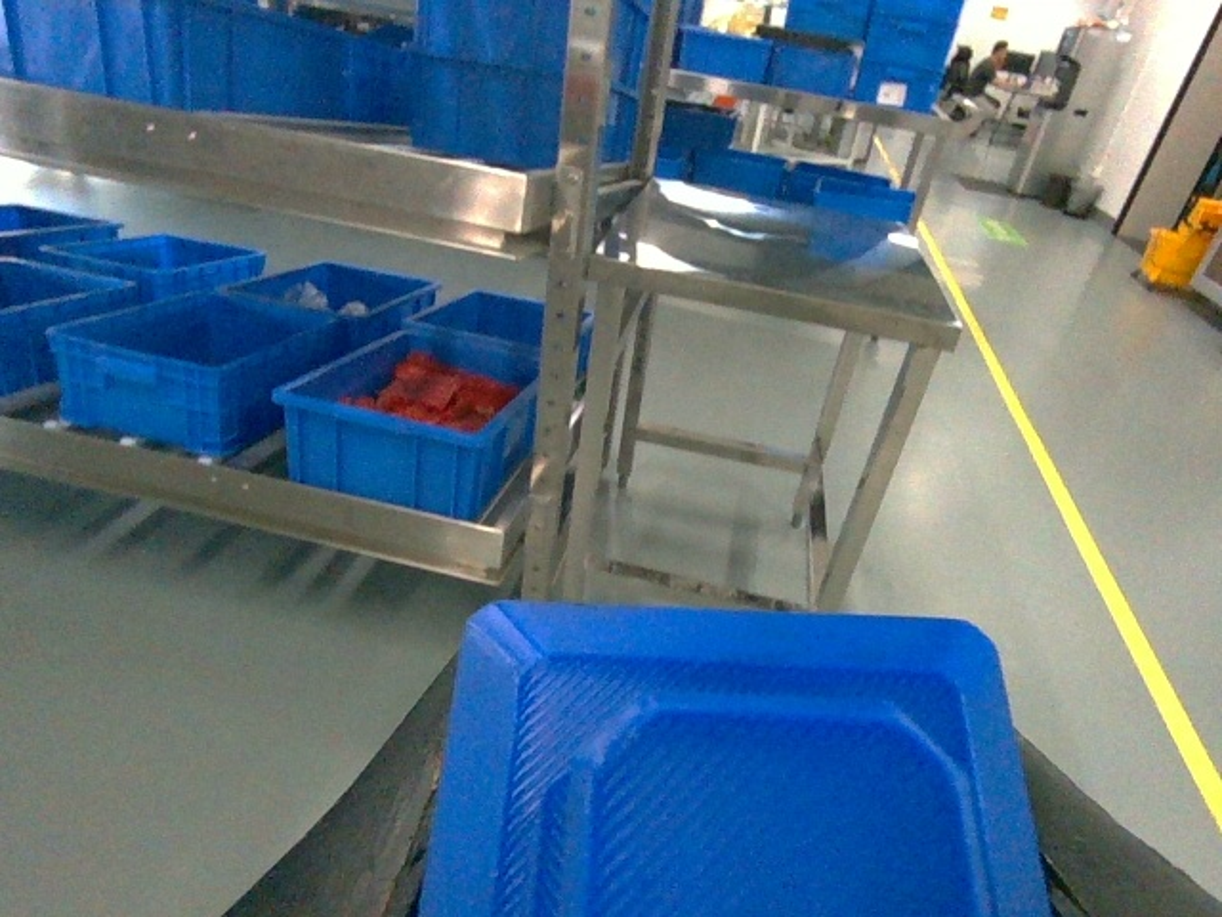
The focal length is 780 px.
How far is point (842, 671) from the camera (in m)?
0.067
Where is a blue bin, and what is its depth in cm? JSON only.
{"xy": [652, 759], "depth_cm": 6.5}
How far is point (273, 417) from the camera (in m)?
1.458
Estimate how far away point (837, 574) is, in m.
1.365
